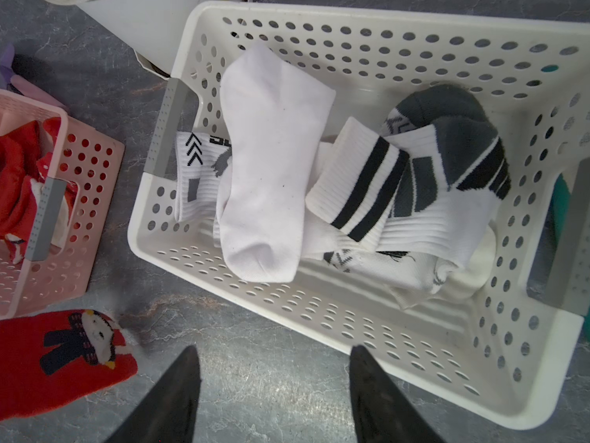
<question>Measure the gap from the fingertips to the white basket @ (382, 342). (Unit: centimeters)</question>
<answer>12.2 cm</answer>
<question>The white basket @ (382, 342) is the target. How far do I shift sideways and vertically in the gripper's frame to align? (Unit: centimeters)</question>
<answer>7.6 cm to the right / 7.0 cm down</answer>
